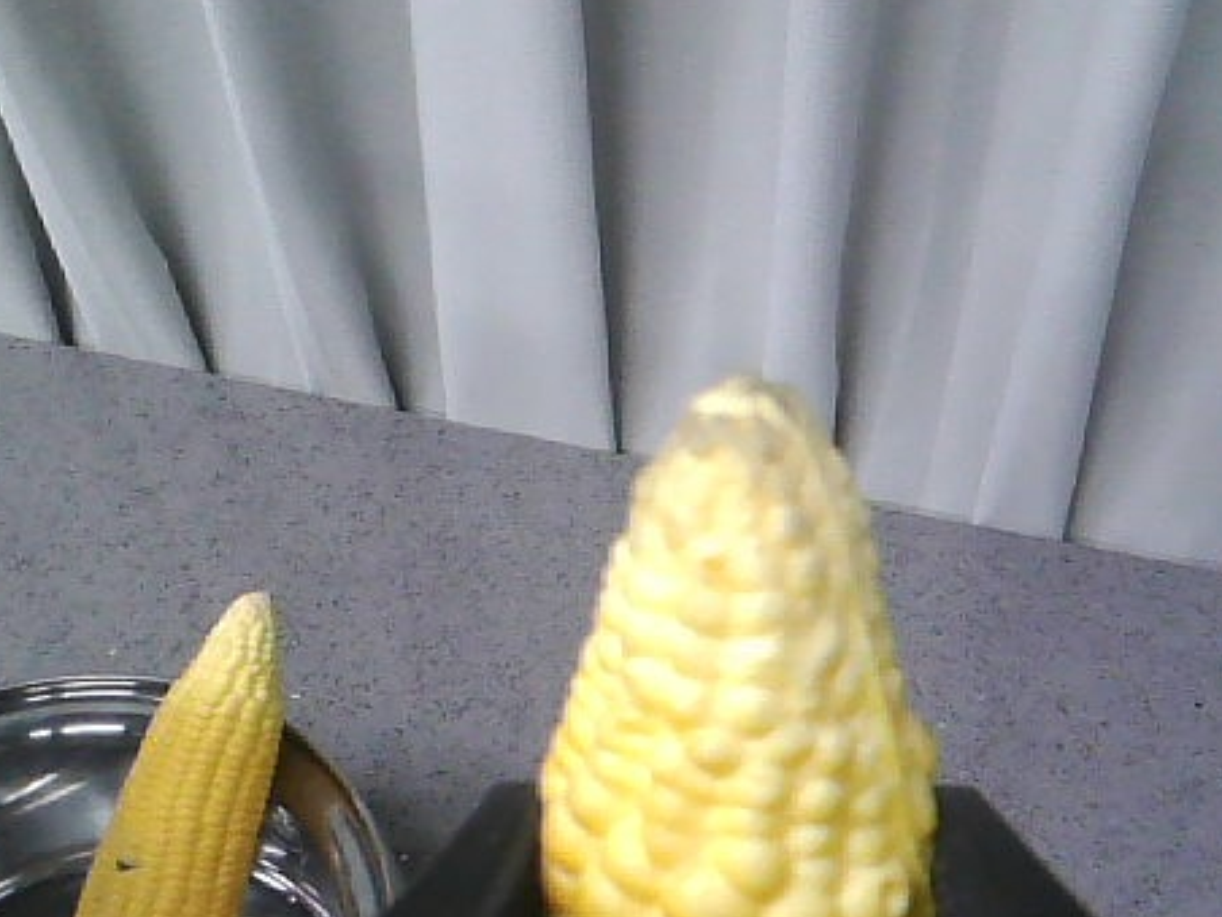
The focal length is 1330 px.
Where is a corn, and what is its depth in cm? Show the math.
Position in the image: (160, 902)
Edges: (100, 846), (245, 888)
Span in the image = √((245 − 100)² + (888 − 846)²) = 151 px
True span ≈ 4.6 cm
Depth = focal length × true span / span in the image = 1330 × 4.6 / 151 = 40.5 cm
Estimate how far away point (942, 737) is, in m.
0.619
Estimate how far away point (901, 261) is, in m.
0.620
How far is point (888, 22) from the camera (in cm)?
53.5
